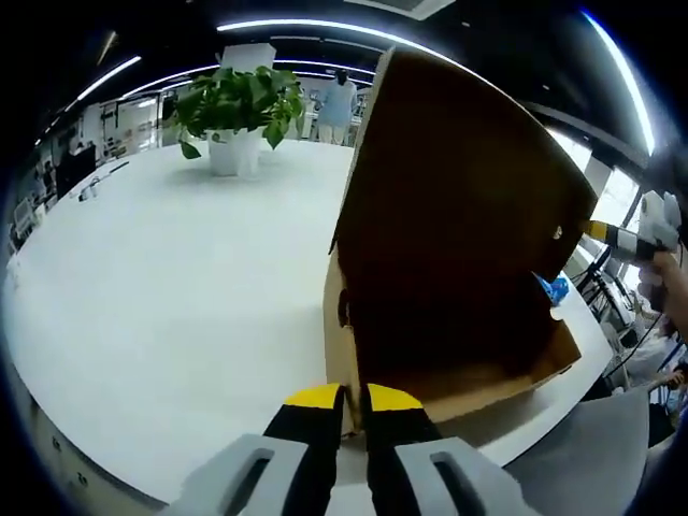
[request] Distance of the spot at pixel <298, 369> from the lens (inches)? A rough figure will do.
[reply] 8
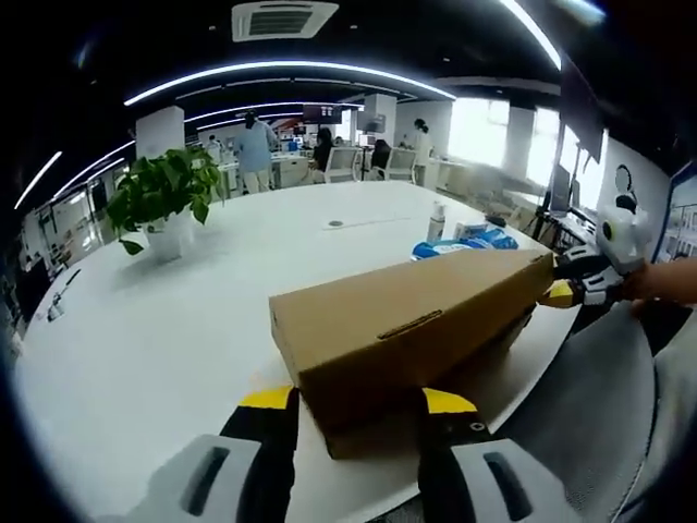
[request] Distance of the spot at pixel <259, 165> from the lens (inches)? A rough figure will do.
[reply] 90
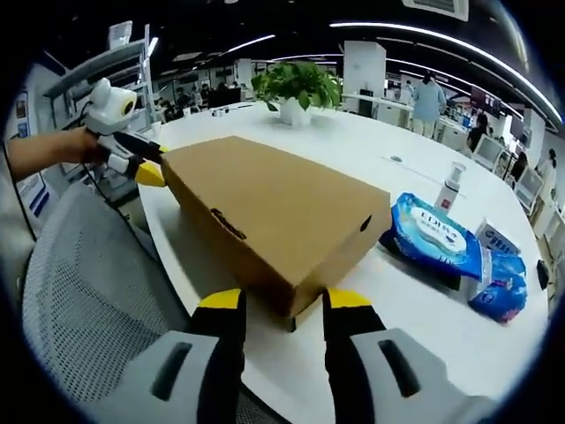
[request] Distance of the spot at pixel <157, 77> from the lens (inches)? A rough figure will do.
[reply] 162
